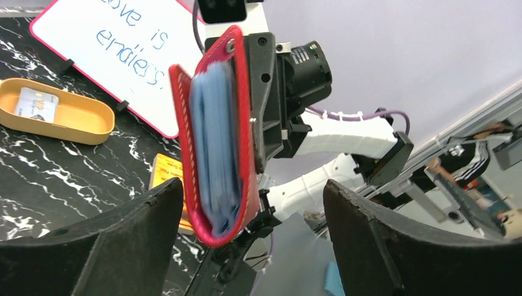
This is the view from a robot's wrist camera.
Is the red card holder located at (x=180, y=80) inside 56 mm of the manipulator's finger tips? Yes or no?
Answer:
No
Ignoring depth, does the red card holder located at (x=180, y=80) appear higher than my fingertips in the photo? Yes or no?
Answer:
Yes
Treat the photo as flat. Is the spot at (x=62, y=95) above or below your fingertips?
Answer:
Above
